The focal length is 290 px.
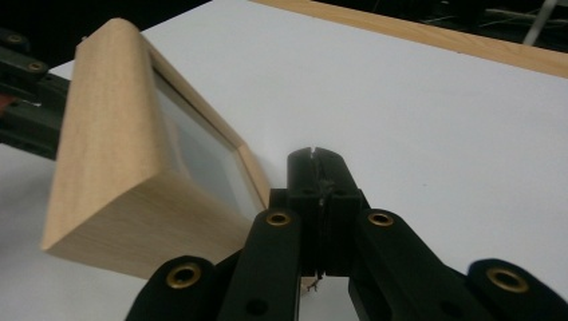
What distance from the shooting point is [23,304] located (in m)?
0.171

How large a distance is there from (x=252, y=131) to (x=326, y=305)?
6.06 inches

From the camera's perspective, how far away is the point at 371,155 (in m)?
0.225

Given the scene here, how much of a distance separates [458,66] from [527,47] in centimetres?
12.5

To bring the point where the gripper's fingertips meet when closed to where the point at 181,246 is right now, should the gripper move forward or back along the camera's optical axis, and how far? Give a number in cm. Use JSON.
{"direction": "back", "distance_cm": 3.9}

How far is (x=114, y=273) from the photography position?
0.179 meters

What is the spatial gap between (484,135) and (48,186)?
1.151ft

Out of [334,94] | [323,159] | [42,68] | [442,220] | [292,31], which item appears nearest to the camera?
[323,159]

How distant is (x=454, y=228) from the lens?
0.177 meters

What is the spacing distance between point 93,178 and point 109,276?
139mm

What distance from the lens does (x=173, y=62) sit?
14.22 inches

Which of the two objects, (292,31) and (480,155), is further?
(292,31)

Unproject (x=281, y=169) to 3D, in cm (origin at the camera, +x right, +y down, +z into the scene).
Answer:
(-0.1, 0.7, 22.5)

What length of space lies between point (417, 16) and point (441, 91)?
1.646 meters

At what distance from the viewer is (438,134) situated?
233 mm

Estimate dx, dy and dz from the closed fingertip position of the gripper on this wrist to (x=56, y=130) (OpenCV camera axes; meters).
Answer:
(-0.105, -0.019, 0.011)

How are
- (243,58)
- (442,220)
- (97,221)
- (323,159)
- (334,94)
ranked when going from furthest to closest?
1. (243,58)
2. (334,94)
3. (442,220)
4. (323,159)
5. (97,221)

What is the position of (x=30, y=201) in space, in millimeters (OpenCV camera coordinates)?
(-198, 32, 226)

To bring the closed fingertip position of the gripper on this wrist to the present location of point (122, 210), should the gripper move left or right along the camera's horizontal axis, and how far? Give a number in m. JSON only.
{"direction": "left", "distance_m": 0.047}

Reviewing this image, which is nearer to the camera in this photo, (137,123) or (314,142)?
(137,123)

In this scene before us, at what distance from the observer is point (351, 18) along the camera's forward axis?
448mm

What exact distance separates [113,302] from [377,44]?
0.350 m

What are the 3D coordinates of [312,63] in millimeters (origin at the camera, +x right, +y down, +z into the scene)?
(33, -109, 329)

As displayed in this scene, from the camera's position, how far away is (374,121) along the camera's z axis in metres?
0.252

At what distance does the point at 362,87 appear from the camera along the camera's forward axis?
0.943 ft

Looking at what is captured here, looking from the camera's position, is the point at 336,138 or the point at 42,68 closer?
the point at 42,68

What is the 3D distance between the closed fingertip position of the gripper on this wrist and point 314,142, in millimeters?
132
